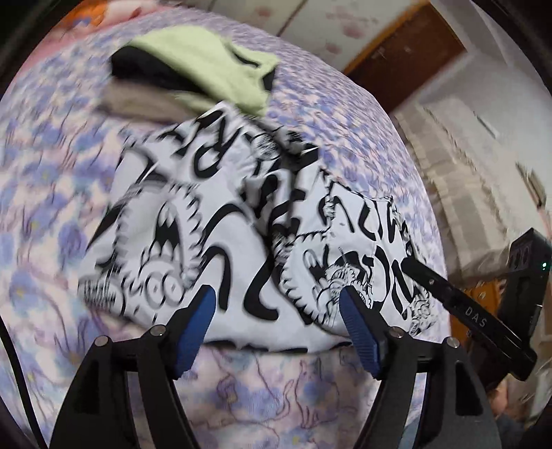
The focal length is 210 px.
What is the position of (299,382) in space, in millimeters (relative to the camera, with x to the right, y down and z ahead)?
(32, 186, 219)

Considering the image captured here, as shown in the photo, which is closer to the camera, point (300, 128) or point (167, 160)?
point (167, 160)

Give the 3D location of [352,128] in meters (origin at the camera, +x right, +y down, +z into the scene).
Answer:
(0.264, -0.360, 0.620)

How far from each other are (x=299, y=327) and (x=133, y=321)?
0.185 metres

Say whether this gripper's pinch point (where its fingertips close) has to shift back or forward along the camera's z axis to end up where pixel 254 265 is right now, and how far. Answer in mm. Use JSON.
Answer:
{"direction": "forward", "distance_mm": 115}

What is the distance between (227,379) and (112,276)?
0.512 feet

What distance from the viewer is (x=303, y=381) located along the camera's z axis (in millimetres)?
223

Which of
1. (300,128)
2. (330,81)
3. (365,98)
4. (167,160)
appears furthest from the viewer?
(365,98)

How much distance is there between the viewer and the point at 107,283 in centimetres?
14.7

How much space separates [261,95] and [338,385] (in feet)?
1.515

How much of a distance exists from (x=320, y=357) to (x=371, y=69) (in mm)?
2741

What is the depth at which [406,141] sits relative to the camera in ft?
4.229

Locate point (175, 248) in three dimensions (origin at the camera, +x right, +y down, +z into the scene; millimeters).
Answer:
(-103, 14, 203)

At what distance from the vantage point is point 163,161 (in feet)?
0.709

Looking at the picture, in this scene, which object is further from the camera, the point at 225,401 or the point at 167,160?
the point at 167,160

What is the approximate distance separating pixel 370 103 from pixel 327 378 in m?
1.313

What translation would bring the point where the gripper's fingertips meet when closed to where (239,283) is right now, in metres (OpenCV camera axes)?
(-0.039, 0.019, 0.099)

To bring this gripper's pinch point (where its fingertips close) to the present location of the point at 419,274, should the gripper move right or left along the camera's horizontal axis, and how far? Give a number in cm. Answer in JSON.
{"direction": "right", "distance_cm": 15.3}

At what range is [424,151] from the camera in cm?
114.1

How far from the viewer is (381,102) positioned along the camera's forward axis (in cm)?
204.0

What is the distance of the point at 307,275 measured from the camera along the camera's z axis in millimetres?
262

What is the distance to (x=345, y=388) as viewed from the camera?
0.810 ft

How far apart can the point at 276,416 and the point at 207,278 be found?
188 millimetres

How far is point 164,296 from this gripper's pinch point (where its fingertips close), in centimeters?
12.1

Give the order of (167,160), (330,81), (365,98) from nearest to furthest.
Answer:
(167,160)
(330,81)
(365,98)

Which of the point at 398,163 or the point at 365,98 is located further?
the point at 365,98

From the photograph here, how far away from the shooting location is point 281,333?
0.742 ft
